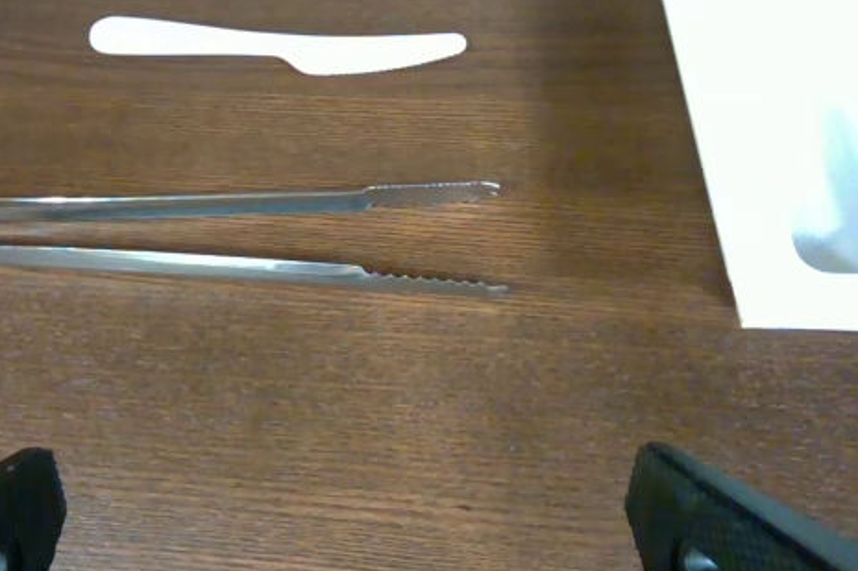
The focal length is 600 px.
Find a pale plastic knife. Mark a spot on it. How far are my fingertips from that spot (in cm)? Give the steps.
Where the fingertips would meet: at (344, 478), depth ~ 9.5 cm
Pale plastic knife: at (128, 36), depth ~ 28.6 cm
Forward = object depth - fingertip depth = 28.6 - 9.5 = 19.1 cm
Right of the fingertips ~ -10.5 cm
Down from the fingertips ~ -14.4 cm
Distance = sqrt(forward**2 + right**2 + down**2) = sqrt(19.1**2 + (-10.5)**2 + (-14.4)**2) = 26.1 cm
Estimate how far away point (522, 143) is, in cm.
23.6
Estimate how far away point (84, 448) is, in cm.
19.9
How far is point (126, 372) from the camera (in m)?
0.210
